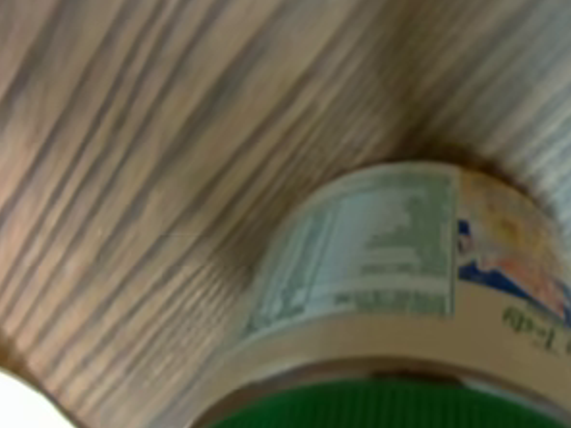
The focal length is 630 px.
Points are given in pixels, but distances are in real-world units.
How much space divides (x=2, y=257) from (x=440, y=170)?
107 mm

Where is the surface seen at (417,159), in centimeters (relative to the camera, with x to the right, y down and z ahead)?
(2.6, -1.1, 12.3)

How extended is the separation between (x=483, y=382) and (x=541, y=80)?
0.210ft

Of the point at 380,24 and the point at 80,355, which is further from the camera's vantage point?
the point at 80,355

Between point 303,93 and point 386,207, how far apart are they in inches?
1.21

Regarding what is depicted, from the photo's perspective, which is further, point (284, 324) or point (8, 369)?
point (8, 369)

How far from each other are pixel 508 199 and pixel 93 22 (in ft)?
0.28

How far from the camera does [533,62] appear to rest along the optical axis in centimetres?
10.8

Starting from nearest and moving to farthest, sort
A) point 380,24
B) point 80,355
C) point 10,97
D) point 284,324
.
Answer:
point 284,324 < point 380,24 < point 10,97 < point 80,355

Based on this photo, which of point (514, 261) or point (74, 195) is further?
point (74, 195)

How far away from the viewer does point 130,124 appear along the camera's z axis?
135mm

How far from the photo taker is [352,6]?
112 mm

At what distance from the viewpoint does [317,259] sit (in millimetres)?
99

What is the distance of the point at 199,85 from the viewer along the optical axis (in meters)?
0.13

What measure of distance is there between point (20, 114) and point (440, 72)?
8.6 cm

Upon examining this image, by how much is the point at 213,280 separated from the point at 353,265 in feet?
0.21

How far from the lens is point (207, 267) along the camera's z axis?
0.15 m

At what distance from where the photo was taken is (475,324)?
78mm

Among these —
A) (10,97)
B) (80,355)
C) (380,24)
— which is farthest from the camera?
(80,355)

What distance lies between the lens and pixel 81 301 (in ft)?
0.53

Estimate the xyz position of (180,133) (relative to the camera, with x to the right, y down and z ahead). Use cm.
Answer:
(-2.0, -1.6, 13.3)

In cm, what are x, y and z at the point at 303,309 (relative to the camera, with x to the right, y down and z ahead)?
(0.3, 1.3, 8.7)

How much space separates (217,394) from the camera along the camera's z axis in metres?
0.08
